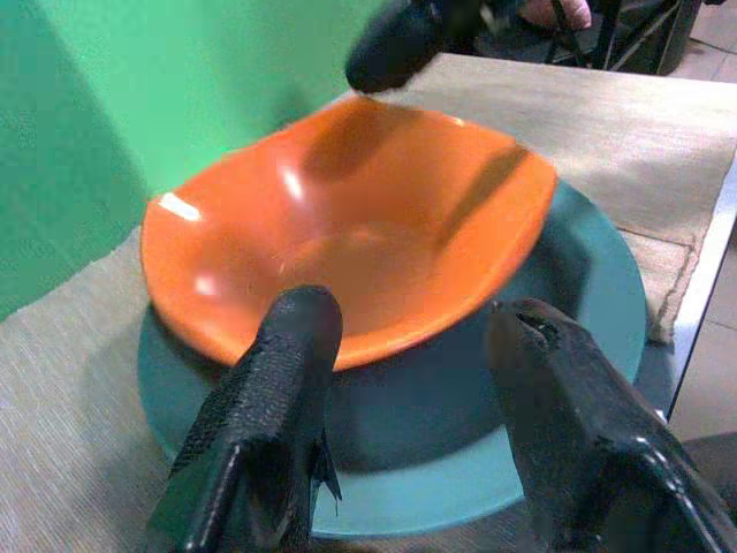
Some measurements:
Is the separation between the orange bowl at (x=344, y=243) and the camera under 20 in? yes
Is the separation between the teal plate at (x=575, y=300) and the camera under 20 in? yes
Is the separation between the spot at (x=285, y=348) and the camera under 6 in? yes
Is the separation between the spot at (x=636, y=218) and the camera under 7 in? no
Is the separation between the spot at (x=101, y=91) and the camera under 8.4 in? no
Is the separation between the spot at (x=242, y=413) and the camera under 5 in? yes
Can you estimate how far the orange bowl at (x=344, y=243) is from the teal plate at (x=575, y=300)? 5.3 in
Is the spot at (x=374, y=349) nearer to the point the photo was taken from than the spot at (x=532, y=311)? no
